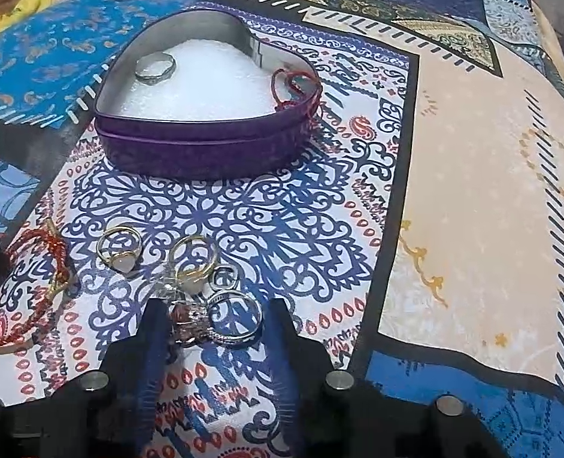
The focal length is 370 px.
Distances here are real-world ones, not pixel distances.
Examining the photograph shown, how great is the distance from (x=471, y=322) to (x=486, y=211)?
6.2 centimetres

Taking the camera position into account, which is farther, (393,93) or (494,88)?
(494,88)

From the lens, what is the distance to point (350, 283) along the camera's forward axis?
5.46 inches

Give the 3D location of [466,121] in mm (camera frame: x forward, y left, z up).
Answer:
(203, -117, 64)

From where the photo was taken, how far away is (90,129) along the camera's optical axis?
0.180 m

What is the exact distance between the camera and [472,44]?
0.833 ft

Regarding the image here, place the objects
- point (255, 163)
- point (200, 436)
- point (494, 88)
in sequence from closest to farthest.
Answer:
1. point (200, 436)
2. point (255, 163)
3. point (494, 88)

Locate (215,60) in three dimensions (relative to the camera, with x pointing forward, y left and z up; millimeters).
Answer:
(177, 32, 88)

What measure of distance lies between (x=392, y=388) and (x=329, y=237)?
6.4 centimetres

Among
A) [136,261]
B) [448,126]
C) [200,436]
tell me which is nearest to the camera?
[200,436]

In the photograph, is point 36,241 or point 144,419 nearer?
point 144,419

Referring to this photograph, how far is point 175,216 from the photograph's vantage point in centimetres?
15.0

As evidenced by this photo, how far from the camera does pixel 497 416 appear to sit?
0.110 metres

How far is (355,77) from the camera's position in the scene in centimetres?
21.0

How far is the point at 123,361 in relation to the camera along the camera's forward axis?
0.266 feet

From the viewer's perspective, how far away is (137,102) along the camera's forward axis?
0.500 ft

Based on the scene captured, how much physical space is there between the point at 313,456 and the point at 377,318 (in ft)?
0.239

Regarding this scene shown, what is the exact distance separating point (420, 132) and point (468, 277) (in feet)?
0.283

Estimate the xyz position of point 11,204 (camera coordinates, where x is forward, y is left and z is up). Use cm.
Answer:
(15.4, 13.9, 1.2)

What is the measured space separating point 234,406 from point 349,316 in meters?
0.051

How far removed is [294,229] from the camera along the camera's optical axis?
15.0 centimetres

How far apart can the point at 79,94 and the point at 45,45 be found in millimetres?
94

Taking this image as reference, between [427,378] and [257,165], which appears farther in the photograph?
[257,165]
